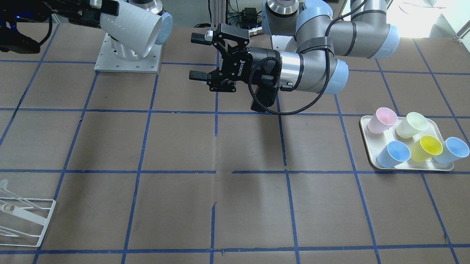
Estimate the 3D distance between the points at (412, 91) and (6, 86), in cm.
162.2
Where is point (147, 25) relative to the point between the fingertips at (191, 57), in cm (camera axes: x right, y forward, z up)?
-5.9, -8.1, 3.0
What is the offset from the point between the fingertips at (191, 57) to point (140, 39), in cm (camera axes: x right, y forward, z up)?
-7.3, -7.7, 0.8
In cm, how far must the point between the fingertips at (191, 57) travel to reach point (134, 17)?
12.3
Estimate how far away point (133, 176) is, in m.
0.831
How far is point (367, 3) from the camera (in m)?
0.556
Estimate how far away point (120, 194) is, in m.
0.801
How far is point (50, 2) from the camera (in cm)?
40.2
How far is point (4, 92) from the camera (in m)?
0.968
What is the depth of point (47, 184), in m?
0.803
